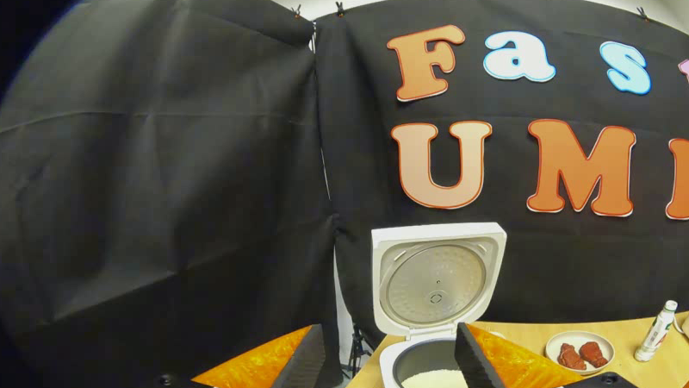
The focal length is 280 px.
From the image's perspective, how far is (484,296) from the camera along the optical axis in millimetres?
439

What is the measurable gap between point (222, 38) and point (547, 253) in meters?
1.265

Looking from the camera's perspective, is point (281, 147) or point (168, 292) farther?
point (281, 147)

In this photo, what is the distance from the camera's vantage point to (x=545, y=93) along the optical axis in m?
0.625

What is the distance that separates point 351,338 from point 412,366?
863 millimetres

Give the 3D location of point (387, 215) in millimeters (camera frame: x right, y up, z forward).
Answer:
(158, -87, 989)

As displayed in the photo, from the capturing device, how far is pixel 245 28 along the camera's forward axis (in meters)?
0.727

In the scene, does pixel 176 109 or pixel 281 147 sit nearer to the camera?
pixel 176 109

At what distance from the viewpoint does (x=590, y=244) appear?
1.899ft

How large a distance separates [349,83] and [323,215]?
590 millimetres

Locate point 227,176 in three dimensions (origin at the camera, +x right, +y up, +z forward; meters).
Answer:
(-0.318, 0.059, 0.700)

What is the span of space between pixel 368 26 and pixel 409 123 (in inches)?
20.88

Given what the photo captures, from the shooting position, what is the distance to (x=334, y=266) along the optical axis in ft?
3.580

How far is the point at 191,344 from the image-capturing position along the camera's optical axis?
20.89 inches

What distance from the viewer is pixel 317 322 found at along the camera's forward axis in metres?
0.947

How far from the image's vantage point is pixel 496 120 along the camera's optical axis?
72.1 cm

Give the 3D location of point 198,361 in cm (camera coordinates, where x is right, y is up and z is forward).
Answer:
(-42.0, -48.2, 53.0)

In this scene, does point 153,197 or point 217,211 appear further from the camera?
point 217,211

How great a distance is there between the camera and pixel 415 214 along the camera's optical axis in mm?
916

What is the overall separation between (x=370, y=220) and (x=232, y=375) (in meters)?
0.948

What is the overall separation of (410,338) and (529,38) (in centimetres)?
105.1
